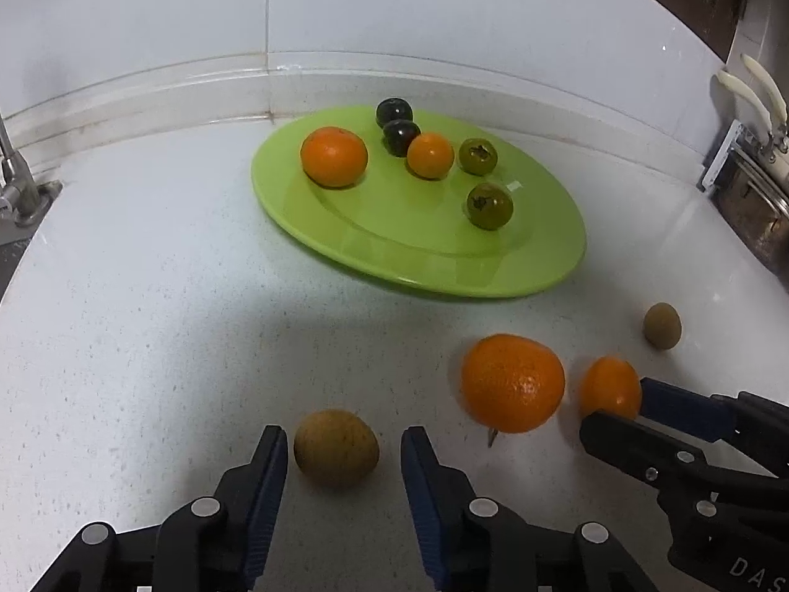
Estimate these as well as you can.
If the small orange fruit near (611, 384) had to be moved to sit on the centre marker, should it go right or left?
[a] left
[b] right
a
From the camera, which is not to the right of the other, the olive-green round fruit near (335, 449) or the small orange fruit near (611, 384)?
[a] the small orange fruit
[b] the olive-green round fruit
b
